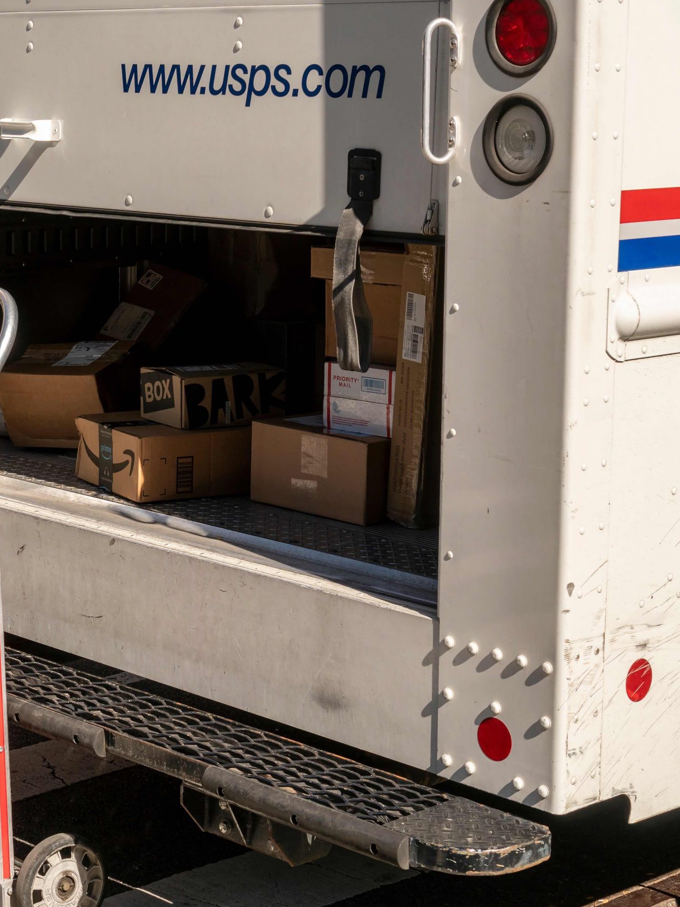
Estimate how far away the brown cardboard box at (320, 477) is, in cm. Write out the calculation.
Opposite edges: (251, 449), (387, 481)
True size ≈ 36.7 cm
Size in the image = √((387 − 251)² + (481 − 449)²) = 140 px
Focal length ≈ 1600 px
Distance from the camera = focal length × true size ÷ size in the image = 1600 × 36.7 ÷ 140 = 419.4 cm
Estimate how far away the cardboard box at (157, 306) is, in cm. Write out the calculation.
Opposite edges: (98, 337), (204, 282)
True size ≈ 40.8 cm
Size in the image = √((204 − 98)² + (337 − 282)²) = 119 px
Distance from the camera = focal length × true size ÷ size in the image = 1600 × 40.8 ÷ 119 = 548.6 cm
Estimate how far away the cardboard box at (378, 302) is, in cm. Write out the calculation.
Opposite edges: (370, 249), (371, 363)
True size ≈ 28.8 cm
Size in the image = √((371 − 370)² + (363 − 249)²) = 114 px
Distance from the camera = focal length × true size ÷ size in the image = 1600 × 28.8 ÷ 114 = 404.2 cm
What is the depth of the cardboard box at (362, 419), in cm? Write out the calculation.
Opposite edges: (324, 411), (392, 421)
True size ≈ 17.8 cm
Size in the image = √((392 − 324)² + (421 − 411)²) = 69 px
Distance from the camera = focal length × true size ÷ size in the image = 1600 × 17.8 ÷ 69 = 412.8 cm
